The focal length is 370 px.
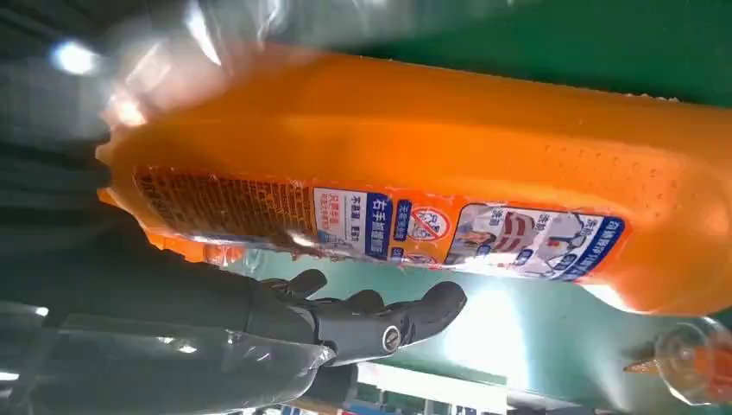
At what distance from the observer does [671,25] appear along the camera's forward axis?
0.368 ft

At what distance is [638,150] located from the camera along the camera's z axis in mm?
109

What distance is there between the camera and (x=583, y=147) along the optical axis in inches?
4.31

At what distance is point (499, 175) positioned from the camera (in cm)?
11.4

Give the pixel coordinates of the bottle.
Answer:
(432, 191)

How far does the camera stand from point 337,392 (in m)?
0.77

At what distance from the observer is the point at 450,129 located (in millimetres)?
111

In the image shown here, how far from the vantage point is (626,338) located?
366 millimetres
